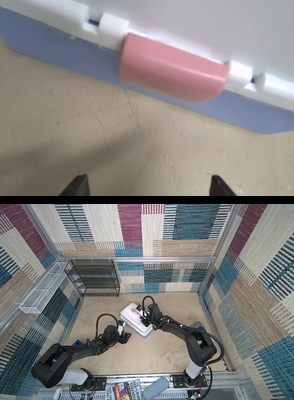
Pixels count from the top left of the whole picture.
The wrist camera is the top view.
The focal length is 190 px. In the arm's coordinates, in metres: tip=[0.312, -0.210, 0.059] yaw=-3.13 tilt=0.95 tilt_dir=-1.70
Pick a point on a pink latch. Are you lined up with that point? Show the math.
Pink latch: at (172, 72)
Going straight down, the gripper lands at: (134, 185)
Offset right in the image ≈ 0.003 m
Offset up in the image ≈ 0.041 m
Image right, in the arm's axes = (cos(yaw), sin(yaw)) = (cos(-3.13), sin(-3.13)) = (-1.000, -0.012)
Image up, in the arm's axes = (-sin(yaw), cos(yaw)) = (0.012, -1.000)
Move = offset right × image right + offset up × image up = 0.003 × (-1.000, -0.012) + 0.041 × (0.012, -1.000) = (-0.003, -0.041) m
Goal = tip + move = (0.312, -0.210) + (-0.003, -0.041) = (0.309, -0.251) m
Distance to move = √((-0.003)² + (-0.041)²) = 0.041 m
Lined up (within 0.02 m)? 0.041 ≥ 0.02, so no
